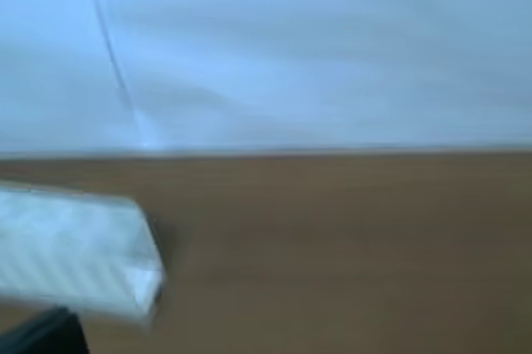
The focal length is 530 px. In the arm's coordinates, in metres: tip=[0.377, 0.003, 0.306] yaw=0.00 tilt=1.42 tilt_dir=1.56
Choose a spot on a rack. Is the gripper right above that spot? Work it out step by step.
Rack: at (30, 247)
Going straight down, the gripper lands: below the picture
Error right in the picture ≈ -0.261 m
Error up in the picture ≈ 0.205 m
Picture right, in the arm's axes = (cos(yaw), sin(yaw)) = (cos(0.00), sin(0.00)) = (1.000, 0.000)
Picture up, in the arm's axes = (-sin(yaw), cos(yaw)) = (0.000, 1.000)
Move = error right × picture right + error up × picture up = -0.261 × (1.000, 0.000) + 0.205 × (0.000, 1.000) = (-0.261, 0.205) m
Target = tip + move = (0.377, 0.003) + (-0.261, 0.205) = (0.116, 0.208) m
Distance to move = √((-0.261)² + 0.205²) = 0.332 m
Lined up (within 0.02 m)? 0.332 ≥ 0.02, so no
